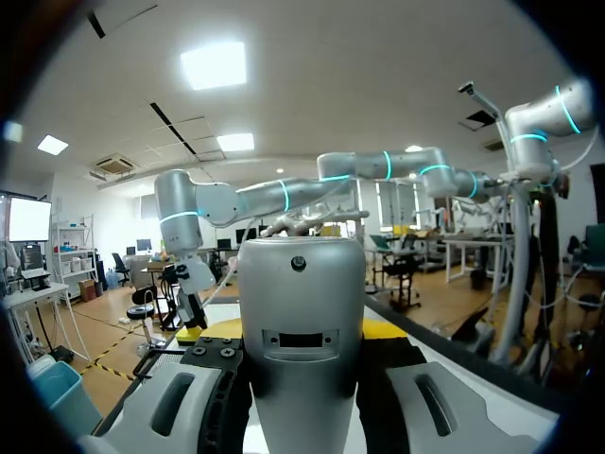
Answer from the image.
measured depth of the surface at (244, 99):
1.9m
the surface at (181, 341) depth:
0.4m
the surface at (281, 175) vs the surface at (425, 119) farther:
The surface at (281, 175)
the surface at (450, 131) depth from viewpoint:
2.5m
